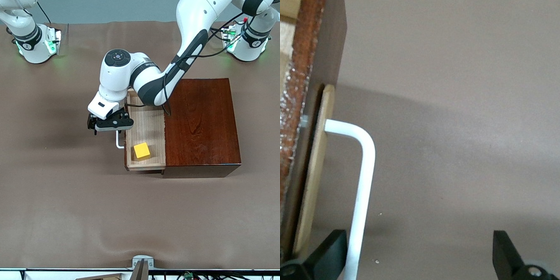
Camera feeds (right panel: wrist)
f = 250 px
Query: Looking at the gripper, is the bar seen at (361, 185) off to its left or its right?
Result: left
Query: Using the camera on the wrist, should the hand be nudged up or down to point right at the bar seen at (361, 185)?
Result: up
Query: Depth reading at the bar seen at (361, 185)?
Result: 0.132 meters
